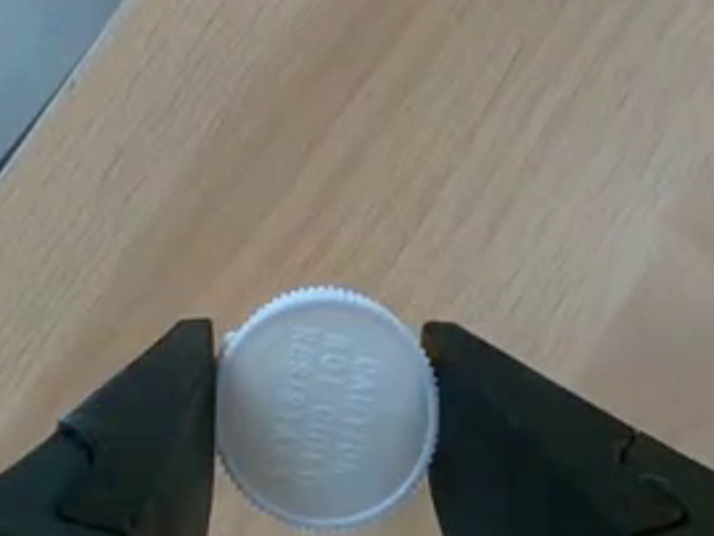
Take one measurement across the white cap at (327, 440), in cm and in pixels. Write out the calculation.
Actual span ≈ 2.7 cm
Endpoints: (327, 289), (327, 529)
Span in the image = 529 - 289 = 240 px
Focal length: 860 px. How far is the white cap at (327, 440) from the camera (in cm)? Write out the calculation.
Depth = focal length · actual span / span in the image = 860 · 2.7 / 240 = 9.7 cm
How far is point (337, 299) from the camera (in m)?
0.098
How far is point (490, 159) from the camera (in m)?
0.165
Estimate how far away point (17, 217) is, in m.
0.173
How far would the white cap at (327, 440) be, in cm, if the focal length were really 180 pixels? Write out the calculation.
Depth = focal length · actual span / span in the image = 180 · 2.7 / 240 = 2.0 cm
